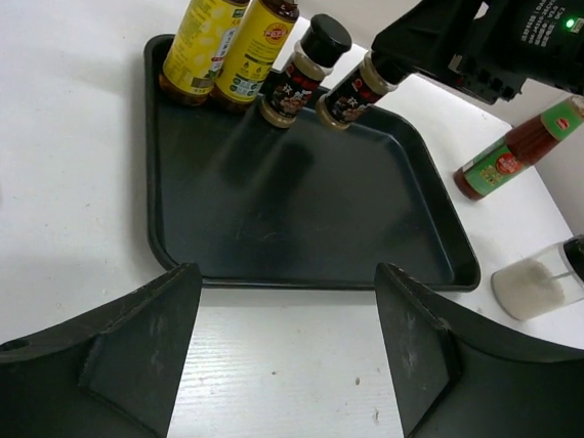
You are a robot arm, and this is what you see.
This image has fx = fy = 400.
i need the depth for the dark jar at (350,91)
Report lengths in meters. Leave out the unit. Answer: 0.360
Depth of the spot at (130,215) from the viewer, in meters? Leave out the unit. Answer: 0.270
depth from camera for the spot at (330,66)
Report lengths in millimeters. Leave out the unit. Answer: 355
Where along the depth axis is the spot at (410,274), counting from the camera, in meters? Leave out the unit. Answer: 0.391
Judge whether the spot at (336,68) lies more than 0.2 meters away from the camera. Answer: yes
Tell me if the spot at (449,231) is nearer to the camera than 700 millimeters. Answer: yes
